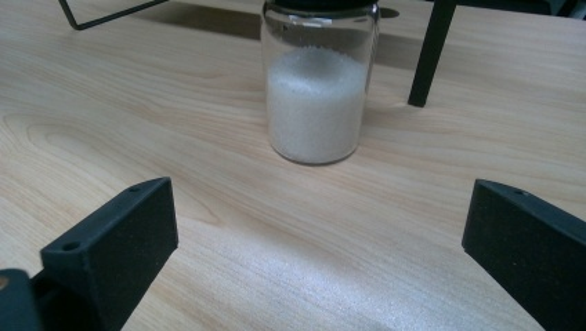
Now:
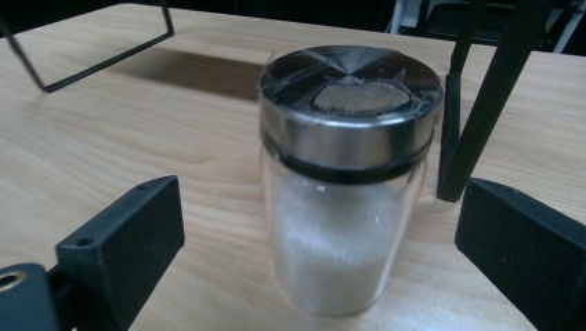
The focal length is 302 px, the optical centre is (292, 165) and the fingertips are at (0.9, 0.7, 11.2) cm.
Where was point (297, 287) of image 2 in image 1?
[285, 132]
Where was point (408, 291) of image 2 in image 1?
[374, 155]
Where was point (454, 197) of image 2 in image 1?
[421, 103]
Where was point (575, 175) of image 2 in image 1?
[528, 95]
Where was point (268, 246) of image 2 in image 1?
[265, 126]
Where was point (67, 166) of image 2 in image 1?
[99, 77]
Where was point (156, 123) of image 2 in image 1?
[174, 52]
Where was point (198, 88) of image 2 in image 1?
[210, 31]
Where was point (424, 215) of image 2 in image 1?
[395, 114]
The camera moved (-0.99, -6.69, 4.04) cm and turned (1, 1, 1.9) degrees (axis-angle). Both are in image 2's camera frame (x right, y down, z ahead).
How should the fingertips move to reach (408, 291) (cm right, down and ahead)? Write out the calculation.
Match in image 1: (374, 155)
Lens distortion: small
Corrected for the turn = (374, 155) rotated by (-1, -1, -1.9) degrees = (368, 158)
Disparity in y = 158 - 291 = -133 px
Pixels from centre = 158 - 165 = -7 px
Depth = (focal length * move down - pixels from centre * move ahead) / disparity = (302 * (-6.69) - (-7) * 4.04) / (-133) = (-2020.38 - (-28.28)) / (-133) = -1992.1 / (-133) = 15.0 cm
Right of the camera = (x - centre x) * depth / focal length = (408 - 292) * 15.0 / 302 = 5.8 cm
Down from the camera = (y - centre y) * depth / focal length = (291 - 165) * 15.0 / 302 = 6.3 cm
From the fingertips = (right, down, depth) - fingertips = (5.8, 6.3, 15.0) - (0.9, 0.7, 11.2) = (4.9, 5.6, 3.8) cm
If I closed now, would that point be between the fingertips? no
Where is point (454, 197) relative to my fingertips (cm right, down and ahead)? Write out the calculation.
Match in image 1: (421, 103)
Lens distortion: small
Corrected for the turn = (421, 103) rotated by (-1, -1, -1.9) degrees = (412, 105)
Disparity in y = 105 - 197 = -92 px
Pixels from centre = 105 - 165 = -60 px
Depth = (focal length * move down - pixels from centre * move ahead) / disparity = (302 * (-6.69) - (-60) * 4.04) / (-92) = (-2020.38 - (-242.4)) / (-92) = -1777.98 / (-92) = 19.3 cm
Right of the camera = (x - centre x) * depth / focal length = (454 - 292) * 19.3 / 302 = 10.4 cm
Down from the camera = (y - centre y) * depth / focal length = (197 - 165) * 19.3 / 302 = 2.0 cm
From the fingertips = (right, down, depth) - fingertips = (10.4, 2.0, 19.3) - (0.9, 0.7, 11.2) = (9.5, 1.3, 8.1) cm
If I closed now, would that point be between the fingertips? no
